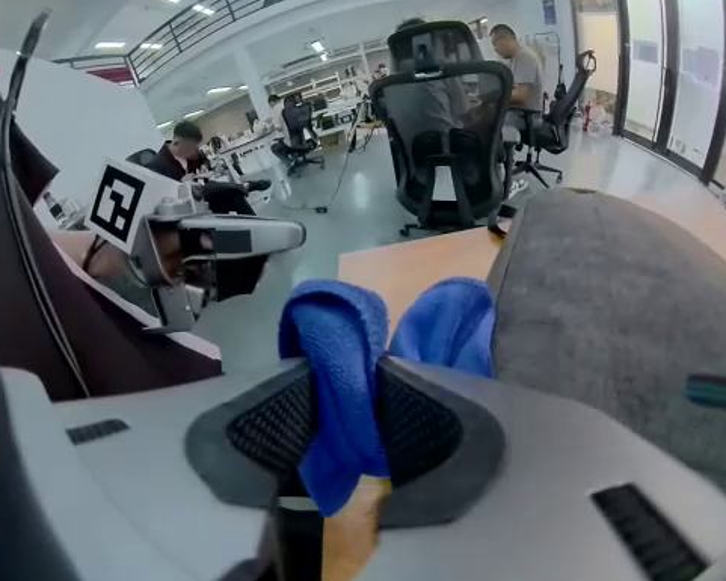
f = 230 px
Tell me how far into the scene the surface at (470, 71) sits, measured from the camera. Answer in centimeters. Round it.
48 centimetres
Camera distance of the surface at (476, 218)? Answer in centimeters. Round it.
94 centimetres
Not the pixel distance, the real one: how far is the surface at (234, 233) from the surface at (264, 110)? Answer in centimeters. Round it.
462 centimetres
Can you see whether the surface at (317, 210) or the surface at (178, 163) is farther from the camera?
the surface at (317, 210)
